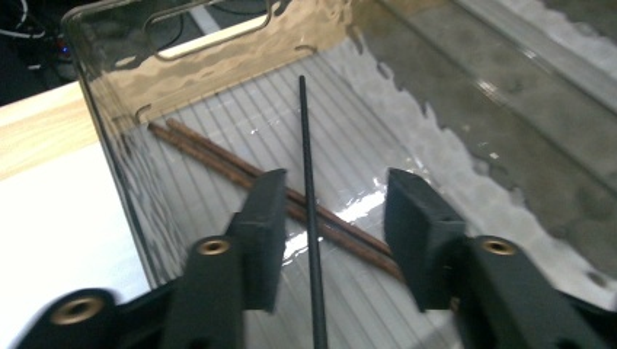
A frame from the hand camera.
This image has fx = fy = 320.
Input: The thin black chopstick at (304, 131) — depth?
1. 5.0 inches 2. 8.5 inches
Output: 2. 8.5 inches
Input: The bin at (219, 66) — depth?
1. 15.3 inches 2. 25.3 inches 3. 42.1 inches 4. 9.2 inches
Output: 4. 9.2 inches
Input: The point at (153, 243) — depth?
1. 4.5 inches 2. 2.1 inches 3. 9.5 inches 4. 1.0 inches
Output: 1. 4.5 inches
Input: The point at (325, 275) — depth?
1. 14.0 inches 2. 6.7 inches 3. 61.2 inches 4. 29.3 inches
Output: 2. 6.7 inches
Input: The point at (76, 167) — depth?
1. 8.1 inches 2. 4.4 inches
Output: 1. 8.1 inches
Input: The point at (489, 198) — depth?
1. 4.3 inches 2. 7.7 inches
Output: 2. 7.7 inches
